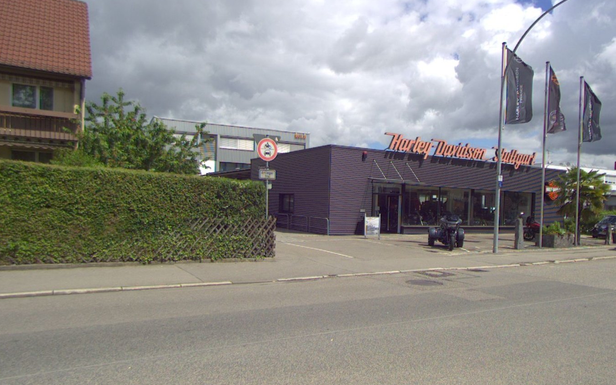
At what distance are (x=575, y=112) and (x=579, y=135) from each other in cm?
111

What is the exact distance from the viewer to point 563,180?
23.2 meters

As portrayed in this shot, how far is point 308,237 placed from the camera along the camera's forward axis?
1837cm

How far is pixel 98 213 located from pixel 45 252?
1.23 m

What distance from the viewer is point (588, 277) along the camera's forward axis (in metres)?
10.5

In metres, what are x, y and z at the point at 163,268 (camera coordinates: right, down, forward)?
(-3.01, 1.53, 9.39)

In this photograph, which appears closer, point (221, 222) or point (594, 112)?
point (221, 222)

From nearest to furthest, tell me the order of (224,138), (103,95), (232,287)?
(232,287) < (103,95) < (224,138)

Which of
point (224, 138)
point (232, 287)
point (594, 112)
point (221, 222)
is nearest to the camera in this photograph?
point (232, 287)

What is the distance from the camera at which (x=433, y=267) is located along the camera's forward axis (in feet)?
36.8

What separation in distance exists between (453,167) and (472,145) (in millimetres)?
1869

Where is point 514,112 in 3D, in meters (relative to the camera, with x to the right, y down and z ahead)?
(8.45, -3.11, 18.15)

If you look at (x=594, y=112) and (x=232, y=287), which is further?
(x=594, y=112)

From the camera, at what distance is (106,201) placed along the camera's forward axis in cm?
974

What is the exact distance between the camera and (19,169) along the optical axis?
8938mm

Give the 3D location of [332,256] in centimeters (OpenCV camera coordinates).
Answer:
(70, 175, 1271)

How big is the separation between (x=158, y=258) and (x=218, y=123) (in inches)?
1970

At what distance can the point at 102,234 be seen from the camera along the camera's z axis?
382 inches

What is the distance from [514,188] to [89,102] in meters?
26.7

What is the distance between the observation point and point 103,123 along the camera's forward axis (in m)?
20.1

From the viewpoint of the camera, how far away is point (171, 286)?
7.86m

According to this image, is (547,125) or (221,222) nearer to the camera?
(221,222)

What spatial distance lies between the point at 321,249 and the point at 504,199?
2226cm
